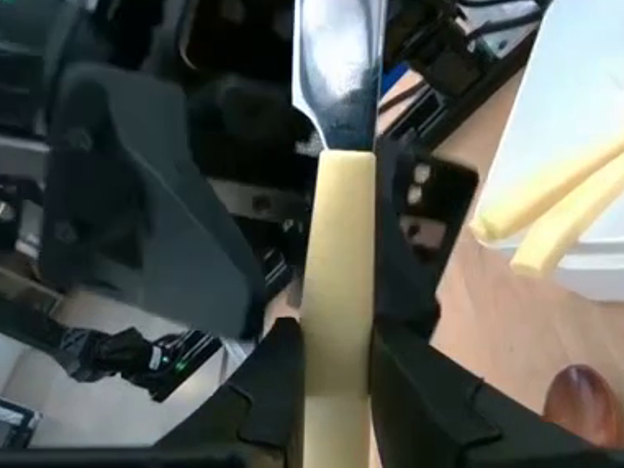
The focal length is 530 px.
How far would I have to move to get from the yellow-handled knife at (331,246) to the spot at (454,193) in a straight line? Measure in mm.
106 millimetres
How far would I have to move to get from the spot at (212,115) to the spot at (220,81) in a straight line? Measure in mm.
12 millimetres
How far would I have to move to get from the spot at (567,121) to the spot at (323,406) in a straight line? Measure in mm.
292 millimetres
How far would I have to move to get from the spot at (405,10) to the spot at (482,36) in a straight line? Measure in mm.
90 millimetres
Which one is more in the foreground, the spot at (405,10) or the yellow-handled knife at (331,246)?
the yellow-handled knife at (331,246)
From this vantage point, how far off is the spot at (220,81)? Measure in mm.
166 millimetres
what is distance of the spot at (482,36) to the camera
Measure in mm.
508 millimetres
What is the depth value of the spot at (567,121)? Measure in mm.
328 millimetres
